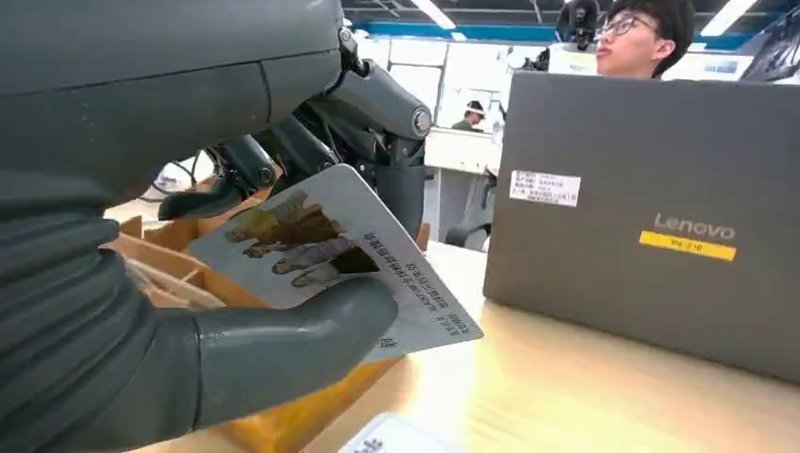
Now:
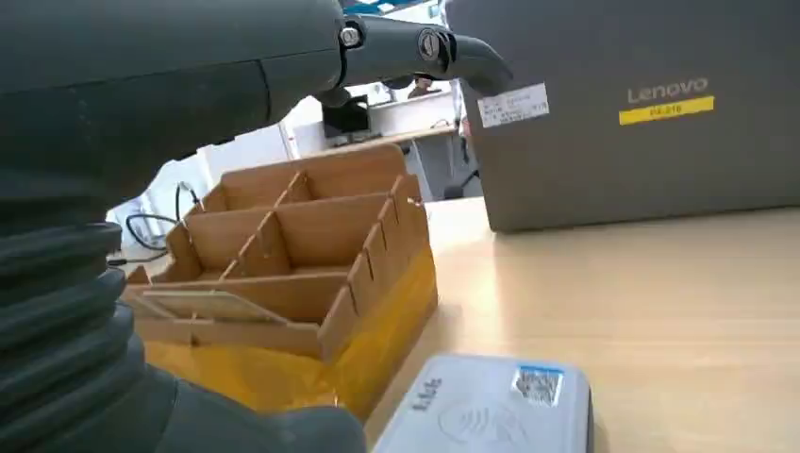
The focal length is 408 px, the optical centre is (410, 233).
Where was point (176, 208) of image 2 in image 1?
[197, 161]
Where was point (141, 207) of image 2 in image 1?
hidden
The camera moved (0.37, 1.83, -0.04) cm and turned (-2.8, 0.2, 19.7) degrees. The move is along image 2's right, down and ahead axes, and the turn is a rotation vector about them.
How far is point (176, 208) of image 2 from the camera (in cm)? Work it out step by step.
In image 1: (197, 161)
Lens distortion: small
Corrected for the turn = (197, 161) rotated by (2.8, -0.2, -19.7) degrees = (179, 218)
Disparity in y = 218 - 208 = 10 px
Pixels from centre = 218 - 233 = -15 px
Depth = (focal length × move down - pixels from centre × move ahead) / disparity = (408 × 1.83 - (-15) × (-0.04)) / 10 = (746.64 - 0.6) / 10 = 746.04 / 10 = 74.6 cm
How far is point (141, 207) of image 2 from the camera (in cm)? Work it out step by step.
In image 1: hidden, so can't triangulate
Depth by eye ≈ 77.5 cm
